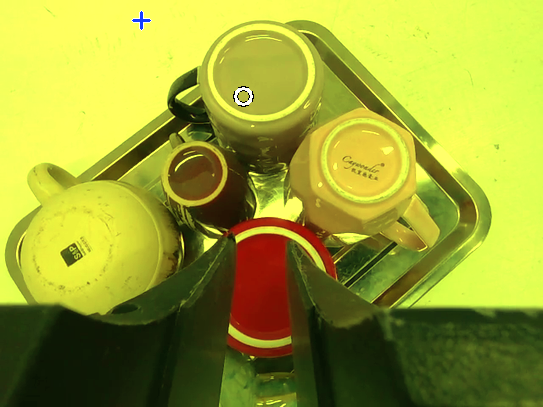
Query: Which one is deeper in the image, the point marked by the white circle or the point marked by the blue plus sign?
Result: Farther: the point marked by the blue plus sign
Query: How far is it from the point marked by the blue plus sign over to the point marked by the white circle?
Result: Somewhere around 19 cm.
